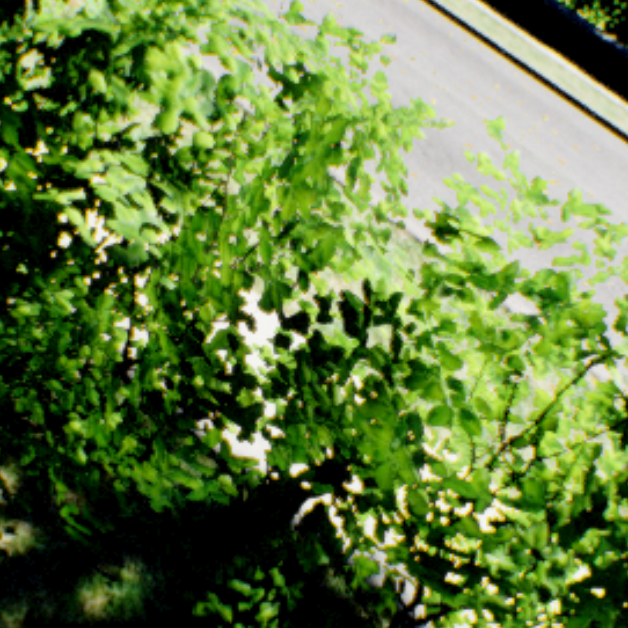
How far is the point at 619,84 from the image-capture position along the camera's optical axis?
630 inches

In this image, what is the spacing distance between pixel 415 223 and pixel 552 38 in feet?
39.2

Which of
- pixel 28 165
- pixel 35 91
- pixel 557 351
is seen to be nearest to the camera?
pixel 28 165

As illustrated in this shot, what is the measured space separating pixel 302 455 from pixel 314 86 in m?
1.22

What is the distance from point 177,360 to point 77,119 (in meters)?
1.43

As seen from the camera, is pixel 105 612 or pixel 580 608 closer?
pixel 580 608

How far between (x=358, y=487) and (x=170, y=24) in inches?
92.0

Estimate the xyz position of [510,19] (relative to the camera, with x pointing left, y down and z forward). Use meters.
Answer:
(-4.16, -6.24, 16.41)

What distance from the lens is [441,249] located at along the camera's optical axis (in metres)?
5.82

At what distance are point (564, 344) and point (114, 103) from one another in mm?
1585

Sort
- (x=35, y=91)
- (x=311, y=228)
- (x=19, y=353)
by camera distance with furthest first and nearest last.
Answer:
(x=19, y=353)
(x=311, y=228)
(x=35, y=91)

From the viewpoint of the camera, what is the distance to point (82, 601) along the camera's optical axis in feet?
8.07

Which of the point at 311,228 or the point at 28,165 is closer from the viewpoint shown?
the point at 28,165

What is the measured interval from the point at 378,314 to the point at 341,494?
543 mm

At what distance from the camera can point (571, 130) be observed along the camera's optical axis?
1168 cm

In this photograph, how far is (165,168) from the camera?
2.57 metres

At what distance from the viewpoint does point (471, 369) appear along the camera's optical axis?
2.58m

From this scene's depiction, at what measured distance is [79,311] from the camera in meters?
2.06

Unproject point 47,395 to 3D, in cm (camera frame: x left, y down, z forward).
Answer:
(111, 34, 300)

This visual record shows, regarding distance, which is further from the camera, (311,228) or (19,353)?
(19,353)

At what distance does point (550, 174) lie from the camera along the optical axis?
926 cm

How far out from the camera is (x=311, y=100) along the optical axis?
202 cm

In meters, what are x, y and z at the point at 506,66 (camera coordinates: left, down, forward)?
(-3.25, -4.20, 13.06)
